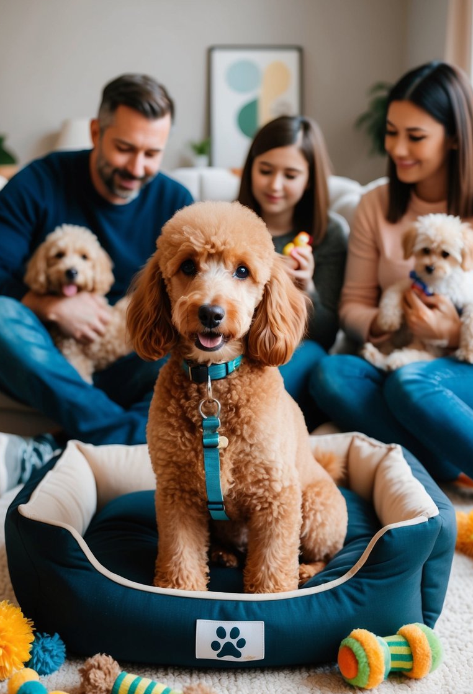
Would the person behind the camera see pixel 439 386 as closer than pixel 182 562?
No

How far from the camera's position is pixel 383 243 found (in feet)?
7.62

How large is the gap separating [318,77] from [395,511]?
525cm

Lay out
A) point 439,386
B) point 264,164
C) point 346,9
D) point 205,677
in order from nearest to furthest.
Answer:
point 205,677 → point 439,386 → point 264,164 → point 346,9

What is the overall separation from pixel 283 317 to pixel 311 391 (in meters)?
0.97

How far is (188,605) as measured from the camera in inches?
46.9

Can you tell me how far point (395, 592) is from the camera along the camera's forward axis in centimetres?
124

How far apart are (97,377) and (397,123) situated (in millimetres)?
1408

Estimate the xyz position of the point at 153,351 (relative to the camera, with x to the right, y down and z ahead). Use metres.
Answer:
(-0.17, 0.01, 1.33)

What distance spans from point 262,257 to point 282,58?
5150 millimetres

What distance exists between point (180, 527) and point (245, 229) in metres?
0.61

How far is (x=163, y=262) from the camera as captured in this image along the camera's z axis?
1.28m

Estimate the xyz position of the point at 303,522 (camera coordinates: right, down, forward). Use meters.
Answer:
(0.15, 0.39, 1.42)

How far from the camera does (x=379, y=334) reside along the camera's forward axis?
232 centimetres

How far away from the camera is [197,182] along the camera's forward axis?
3.45 metres

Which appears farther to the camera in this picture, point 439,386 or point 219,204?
point 439,386

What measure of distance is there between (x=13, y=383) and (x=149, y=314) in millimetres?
1050

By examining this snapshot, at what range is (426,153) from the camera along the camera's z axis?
2.13 m

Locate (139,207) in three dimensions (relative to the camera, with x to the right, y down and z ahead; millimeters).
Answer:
(-373, -538, 2473)

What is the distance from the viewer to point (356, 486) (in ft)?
5.95

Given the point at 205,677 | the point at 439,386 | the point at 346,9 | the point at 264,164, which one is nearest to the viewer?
the point at 205,677

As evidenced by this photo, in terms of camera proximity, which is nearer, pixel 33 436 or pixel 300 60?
pixel 33 436

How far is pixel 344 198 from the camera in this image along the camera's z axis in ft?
9.75
